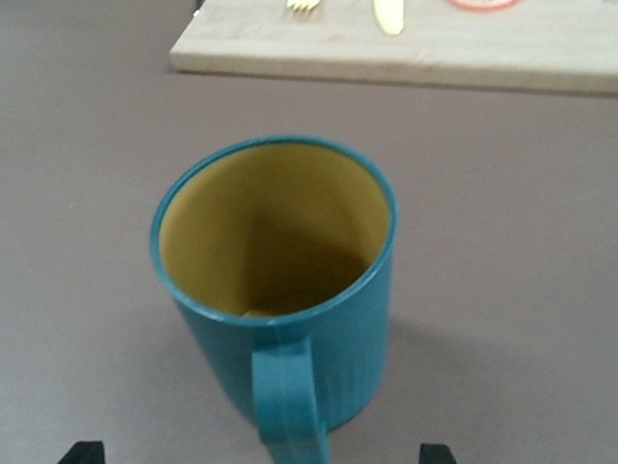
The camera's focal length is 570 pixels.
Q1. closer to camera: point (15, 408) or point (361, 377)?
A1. point (361, 377)

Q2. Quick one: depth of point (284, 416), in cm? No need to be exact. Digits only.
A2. 16

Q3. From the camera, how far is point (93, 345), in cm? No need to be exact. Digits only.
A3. 28

